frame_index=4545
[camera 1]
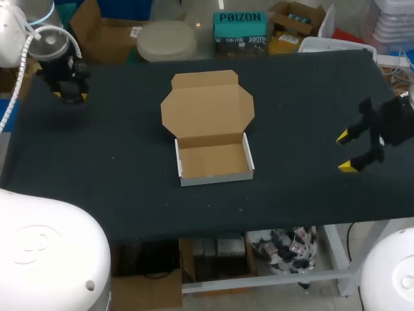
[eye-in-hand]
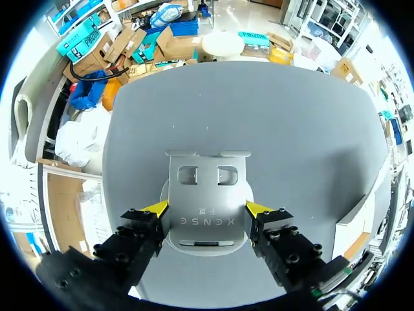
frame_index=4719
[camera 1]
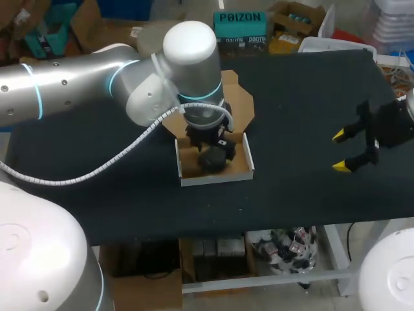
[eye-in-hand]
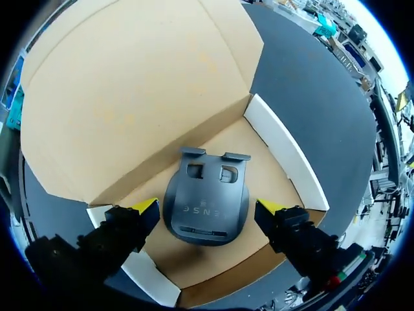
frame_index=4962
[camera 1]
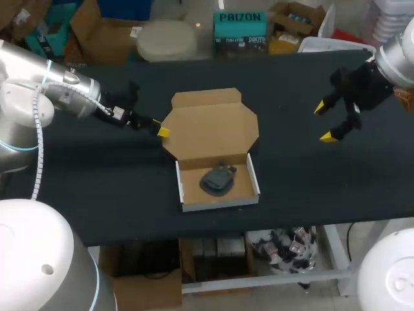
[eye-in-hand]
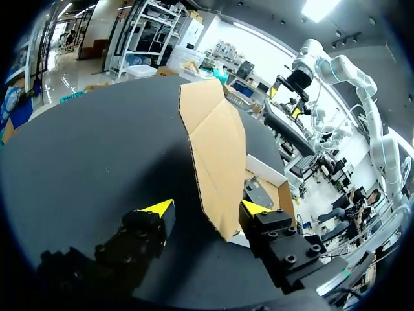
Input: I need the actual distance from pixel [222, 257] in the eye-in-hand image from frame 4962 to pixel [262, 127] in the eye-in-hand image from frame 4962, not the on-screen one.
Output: 0.651 m.
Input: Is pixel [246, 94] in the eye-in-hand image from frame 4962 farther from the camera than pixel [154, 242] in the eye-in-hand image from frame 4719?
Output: Yep.
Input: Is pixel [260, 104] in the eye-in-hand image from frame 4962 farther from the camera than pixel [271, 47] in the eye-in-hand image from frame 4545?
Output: Yep.
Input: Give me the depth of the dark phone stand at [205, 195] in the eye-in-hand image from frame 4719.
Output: 0.107 m.
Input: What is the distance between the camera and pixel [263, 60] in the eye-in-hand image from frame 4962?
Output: 3.684 m.
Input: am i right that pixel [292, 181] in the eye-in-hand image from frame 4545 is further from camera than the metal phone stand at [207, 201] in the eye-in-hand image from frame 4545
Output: Yep.
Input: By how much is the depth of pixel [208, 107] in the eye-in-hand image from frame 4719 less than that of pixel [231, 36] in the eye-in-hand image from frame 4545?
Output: 0.690 m.
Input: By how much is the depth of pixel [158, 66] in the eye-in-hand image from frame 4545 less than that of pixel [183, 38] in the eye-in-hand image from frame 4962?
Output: 1.894 m.
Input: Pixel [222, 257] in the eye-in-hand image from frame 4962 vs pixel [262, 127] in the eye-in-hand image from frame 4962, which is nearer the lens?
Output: Pixel [222, 257] in the eye-in-hand image from frame 4962.
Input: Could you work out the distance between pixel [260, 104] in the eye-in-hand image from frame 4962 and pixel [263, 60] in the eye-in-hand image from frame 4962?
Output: 1.645 m.
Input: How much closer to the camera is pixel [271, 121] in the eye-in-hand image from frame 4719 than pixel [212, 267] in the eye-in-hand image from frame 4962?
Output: 0.028 m.
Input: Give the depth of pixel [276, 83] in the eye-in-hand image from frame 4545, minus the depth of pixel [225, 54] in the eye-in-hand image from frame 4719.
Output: 0.169 m.
